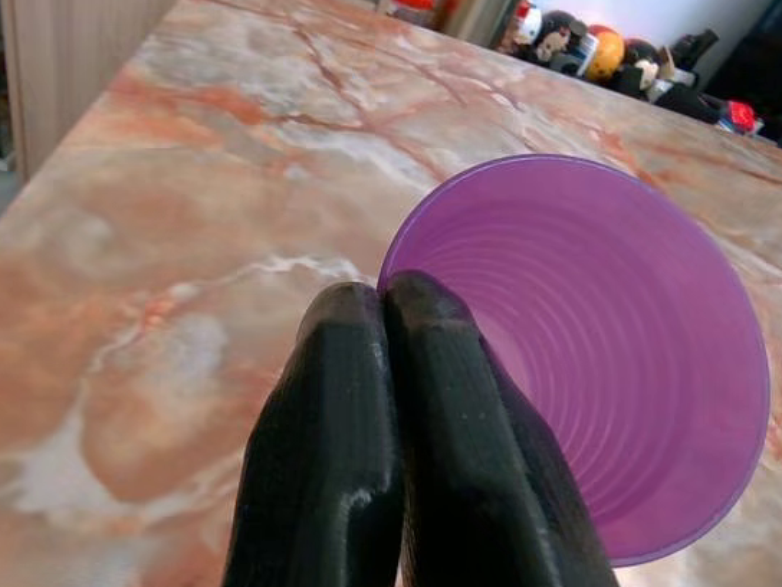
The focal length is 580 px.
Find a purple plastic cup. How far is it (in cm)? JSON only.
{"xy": [614, 312], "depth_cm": 14.2}
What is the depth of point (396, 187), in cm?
43.2
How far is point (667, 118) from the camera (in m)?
0.82
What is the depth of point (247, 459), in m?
0.07
